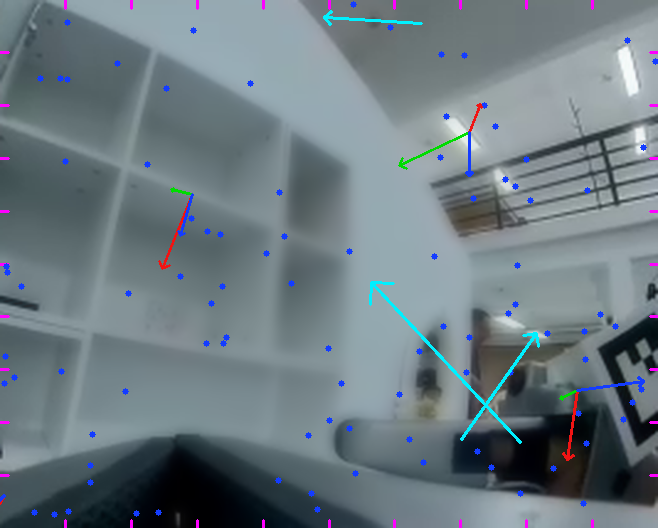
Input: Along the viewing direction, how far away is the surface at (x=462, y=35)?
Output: Close to 15.9 ft.
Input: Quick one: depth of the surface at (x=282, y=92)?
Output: The depth is 4.5 ft.
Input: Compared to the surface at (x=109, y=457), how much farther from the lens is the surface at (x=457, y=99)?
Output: About 18.3 ft further away.
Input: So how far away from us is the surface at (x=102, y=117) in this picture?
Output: Depth: 2.6 ft.
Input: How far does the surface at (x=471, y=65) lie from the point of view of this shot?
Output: Its depth is about 17.1 ft.
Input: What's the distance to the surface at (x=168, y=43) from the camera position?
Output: The camera is 3.3 ft from the surface at (x=168, y=43).
